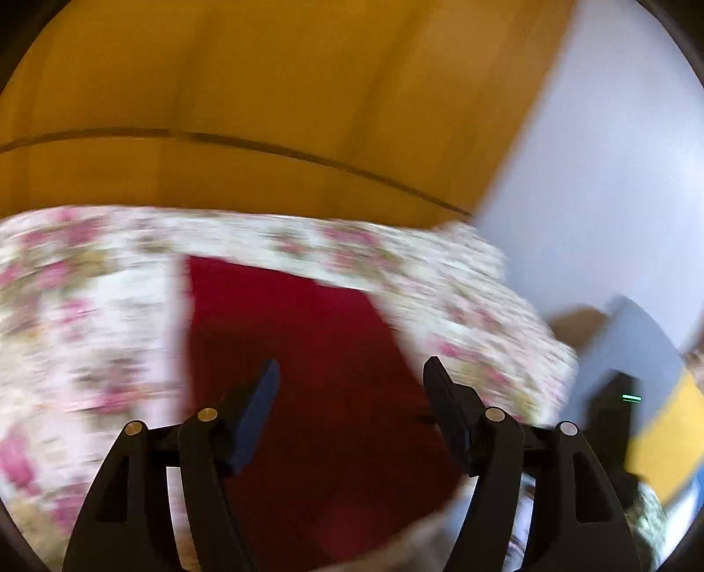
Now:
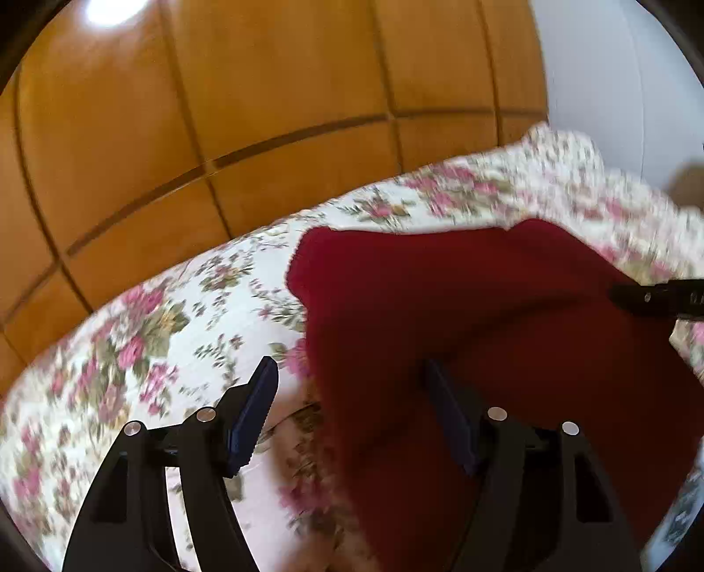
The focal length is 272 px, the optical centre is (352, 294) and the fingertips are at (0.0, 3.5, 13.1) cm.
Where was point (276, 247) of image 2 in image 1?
[202, 240]
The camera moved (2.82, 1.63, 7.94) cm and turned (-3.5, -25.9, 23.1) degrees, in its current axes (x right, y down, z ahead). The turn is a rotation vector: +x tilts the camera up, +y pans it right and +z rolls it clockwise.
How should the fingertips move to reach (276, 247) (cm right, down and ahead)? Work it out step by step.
Same point in image 1: (202, 240)
Lens distortion: too large to triangulate
Estimated depth ≈ 34.5 cm
Right of the camera ≈ -10.0 cm
Down from the camera ≈ -6.1 cm
Offset = (right, down, depth) - fingertips = (-10.0, -6.1, 34.5) - (0.0, 3.5, 13.1) = (-10.0, -9.6, 21.4) cm
If I closed now, would that point be between the fingertips? no
